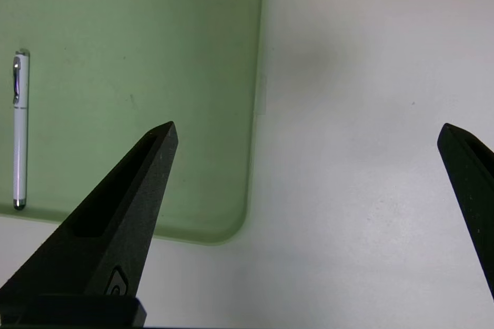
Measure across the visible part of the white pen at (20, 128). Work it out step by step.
Actual size ≈ 13.9 cm
Edges: (20, 209), (21, 49)
Apparent size = √((21 − 20)² + (209 − 49)²) = 160 px
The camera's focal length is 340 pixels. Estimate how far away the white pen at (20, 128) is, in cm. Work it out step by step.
Depth = focal length × actual size ÷ apparent size = 340 × 13.9 ÷ 160 = 29.5 cm
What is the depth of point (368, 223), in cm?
27.9
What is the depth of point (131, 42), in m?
0.28
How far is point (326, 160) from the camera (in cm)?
27.9
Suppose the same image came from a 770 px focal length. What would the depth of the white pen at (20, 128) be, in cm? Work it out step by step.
Depth = focal length × actual size ÷ apparent size = 770 × 13.9 ÷ 160 = 66.9 cm
